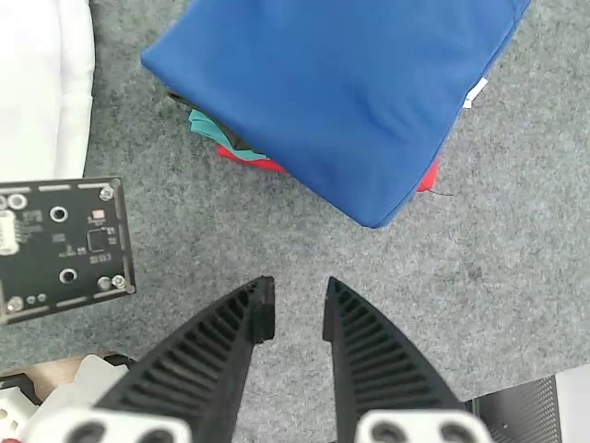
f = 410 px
The camera is separated from the surface at (56, 349) by 0.235 metres.
The camera is separated from the surface at (243, 321) by 0.111 metres.
The camera is separated from the surface at (182, 270) by 0.256 metres.
The camera is separated from the surface at (470, 114) by 0.320 metres.
